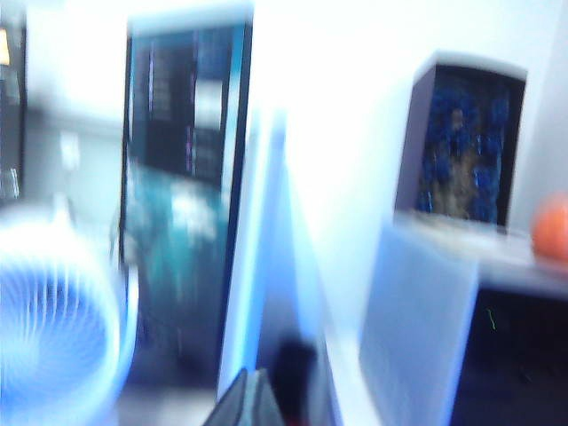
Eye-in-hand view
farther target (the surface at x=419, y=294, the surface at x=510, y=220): the surface at x=510, y=220
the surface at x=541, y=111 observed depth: 0.958 metres
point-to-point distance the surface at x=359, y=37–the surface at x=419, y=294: 0.679 metres
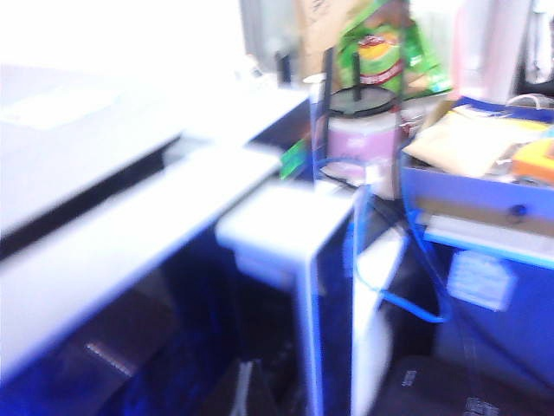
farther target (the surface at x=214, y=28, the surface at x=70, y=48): the surface at x=214, y=28
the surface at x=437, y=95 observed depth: 0.733 metres
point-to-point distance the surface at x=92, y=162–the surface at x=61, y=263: 0.058 metres
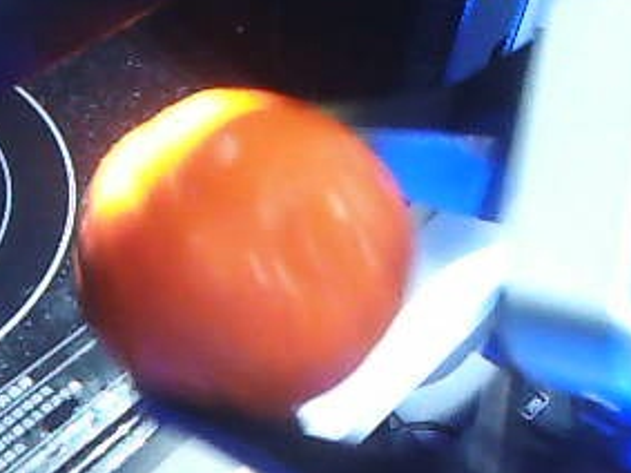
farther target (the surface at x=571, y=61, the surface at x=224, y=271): the surface at x=224, y=271
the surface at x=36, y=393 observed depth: 0.331 metres
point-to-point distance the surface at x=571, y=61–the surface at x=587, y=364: 0.047 metres
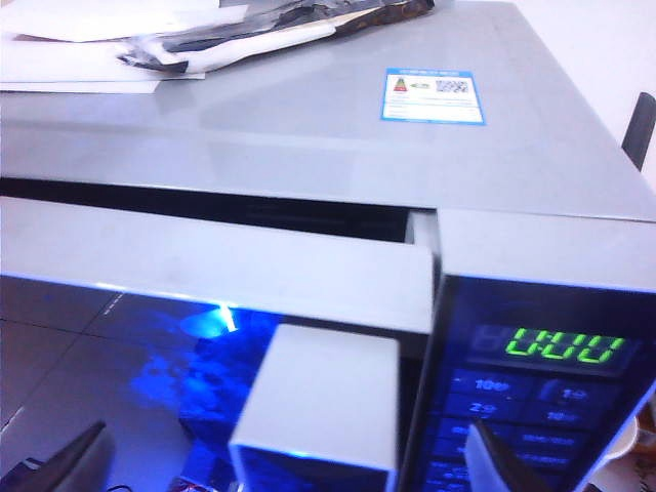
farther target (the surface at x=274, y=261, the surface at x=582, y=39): the surface at x=582, y=39
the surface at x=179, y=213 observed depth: 0.170 metres
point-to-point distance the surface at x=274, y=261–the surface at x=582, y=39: 0.490 metres
